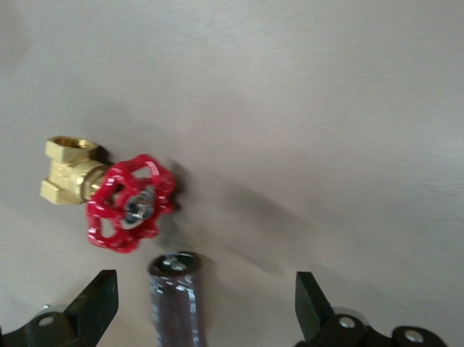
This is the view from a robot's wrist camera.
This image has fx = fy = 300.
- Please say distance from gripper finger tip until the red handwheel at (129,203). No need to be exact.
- 0.06 m
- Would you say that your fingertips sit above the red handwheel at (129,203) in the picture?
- No
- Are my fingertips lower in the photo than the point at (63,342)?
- No
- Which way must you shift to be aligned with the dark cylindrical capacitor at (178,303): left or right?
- Left
